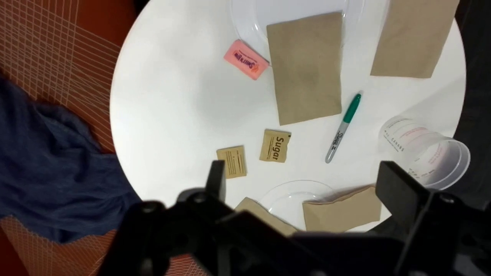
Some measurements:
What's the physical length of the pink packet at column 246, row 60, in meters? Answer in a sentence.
The estimate for the length of the pink packet at column 246, row 60 is 0.062 meters.

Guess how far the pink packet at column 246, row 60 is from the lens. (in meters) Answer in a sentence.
The pink packet at column 246, row 60 appears at a camera distance of 0.421 meters.

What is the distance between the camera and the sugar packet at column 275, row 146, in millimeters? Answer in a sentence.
The sugar packet at column 275, row 146 sits 491 millimeters from the camera.

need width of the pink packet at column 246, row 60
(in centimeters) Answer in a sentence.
The pink packet at column 246, row 60 measures 3.5 centimeters across.

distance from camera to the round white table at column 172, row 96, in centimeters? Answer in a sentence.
The round white table at column 172, row 96 sits 44.1 centimeters from the camera.

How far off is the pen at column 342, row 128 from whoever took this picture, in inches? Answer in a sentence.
Measured from the camera, the pen at column 342, row 128 is 19.0 inches away.

